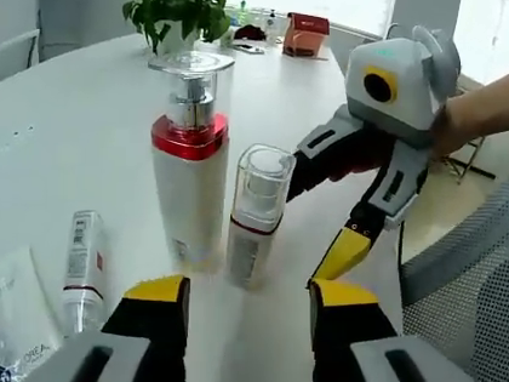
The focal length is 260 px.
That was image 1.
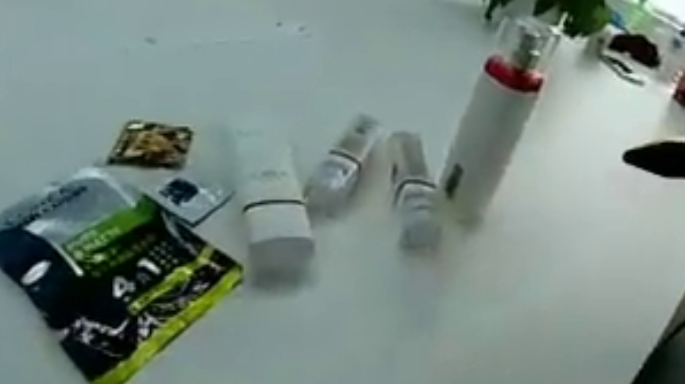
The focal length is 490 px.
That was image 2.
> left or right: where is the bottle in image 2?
right
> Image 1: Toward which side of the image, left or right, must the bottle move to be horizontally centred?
right
